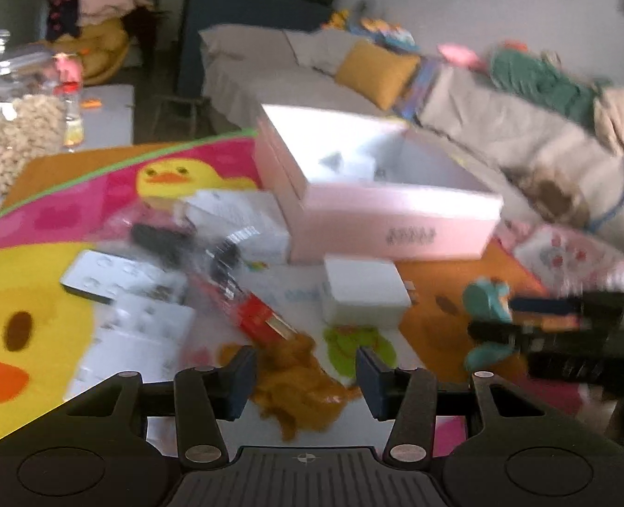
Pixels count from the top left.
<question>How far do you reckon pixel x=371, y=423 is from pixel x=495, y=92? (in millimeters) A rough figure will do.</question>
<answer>roughly 1174 mm</answer>
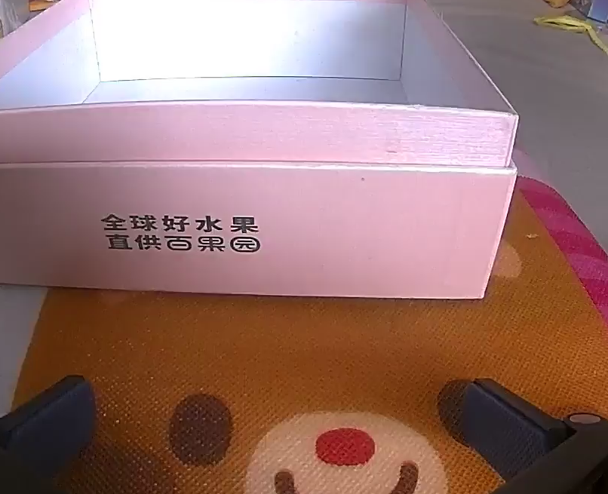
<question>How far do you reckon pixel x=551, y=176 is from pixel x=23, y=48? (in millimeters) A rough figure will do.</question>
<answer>roughly 390 mm</answer>
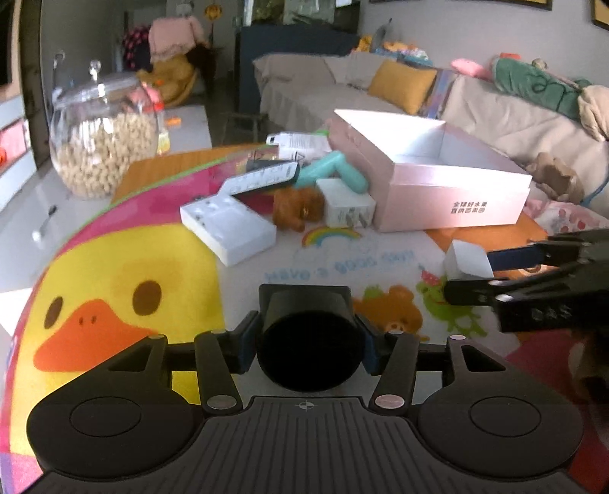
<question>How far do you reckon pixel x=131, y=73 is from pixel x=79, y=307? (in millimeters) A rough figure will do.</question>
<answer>roughly 603 mm</answer>
